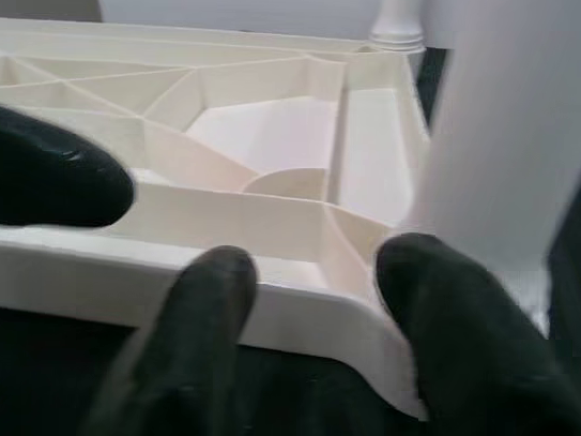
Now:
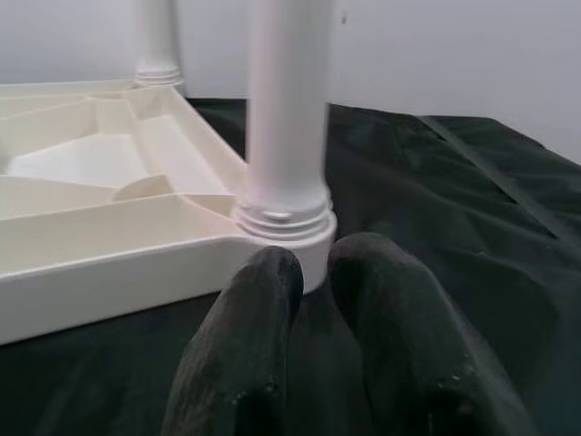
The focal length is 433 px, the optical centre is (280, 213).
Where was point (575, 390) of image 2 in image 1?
out of view
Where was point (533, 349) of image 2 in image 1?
out of view
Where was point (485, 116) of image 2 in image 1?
out of view
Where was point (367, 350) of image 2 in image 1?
on the gripper
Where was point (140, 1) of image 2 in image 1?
out of view
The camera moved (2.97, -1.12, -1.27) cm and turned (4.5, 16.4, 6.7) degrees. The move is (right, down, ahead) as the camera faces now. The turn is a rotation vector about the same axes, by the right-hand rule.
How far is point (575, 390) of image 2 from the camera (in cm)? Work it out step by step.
In image 1: out of view, so can't triangulate
Estimated depth ≈ 16.3 cm
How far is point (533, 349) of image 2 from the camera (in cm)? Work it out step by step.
In image 1: out of view, so can't triangulate
Estimated depth ≈ 18.0 cm
